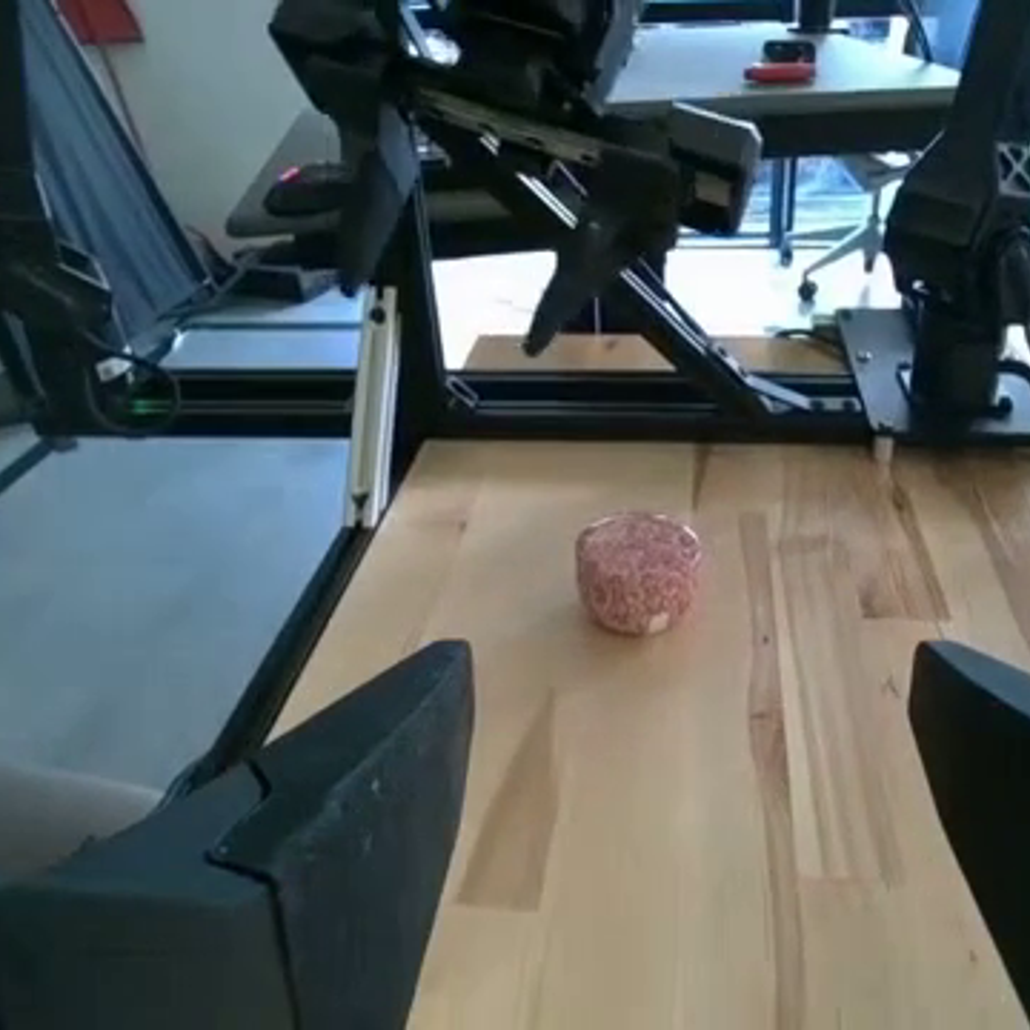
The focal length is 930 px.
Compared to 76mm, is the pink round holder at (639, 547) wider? No
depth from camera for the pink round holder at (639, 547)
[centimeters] The pink round holder at (639, 547) sits about 45.7cm away.
